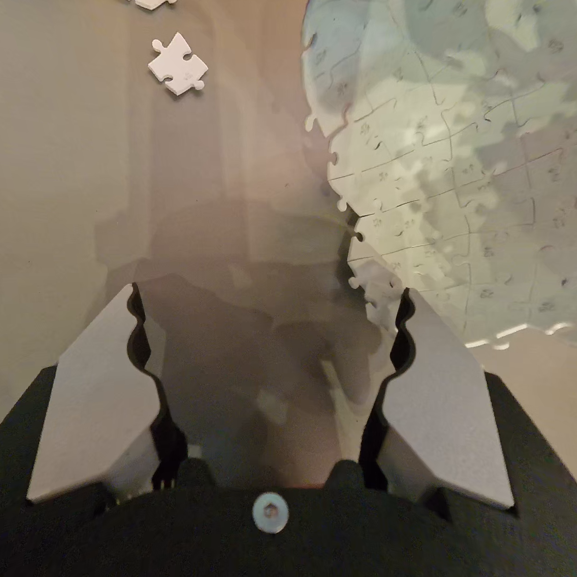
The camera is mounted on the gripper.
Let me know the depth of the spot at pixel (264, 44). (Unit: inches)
7.5 in
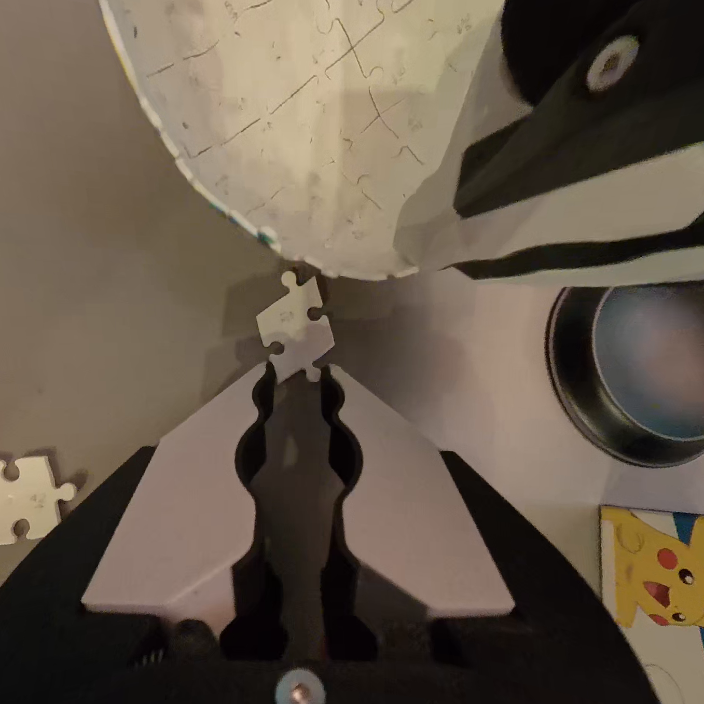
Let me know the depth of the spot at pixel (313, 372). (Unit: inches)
6.2 in
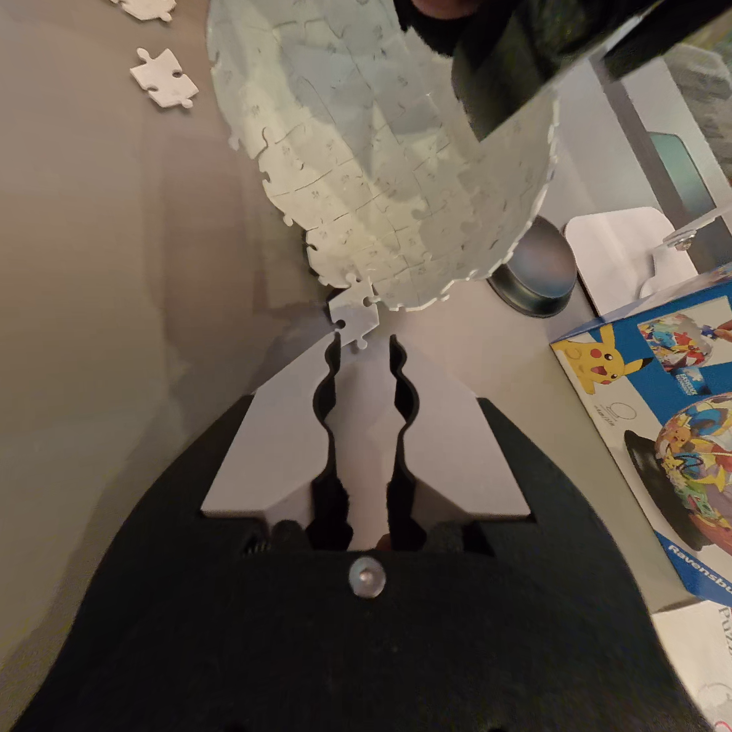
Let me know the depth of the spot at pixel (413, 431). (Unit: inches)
3.2 in
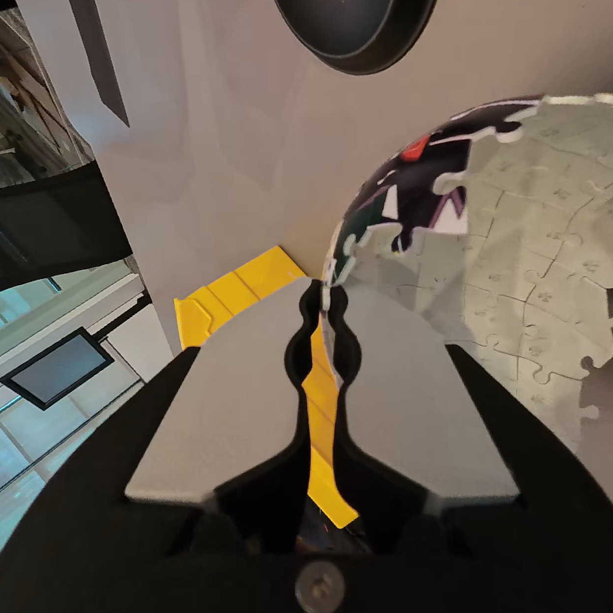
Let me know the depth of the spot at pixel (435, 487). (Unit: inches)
2.5 in
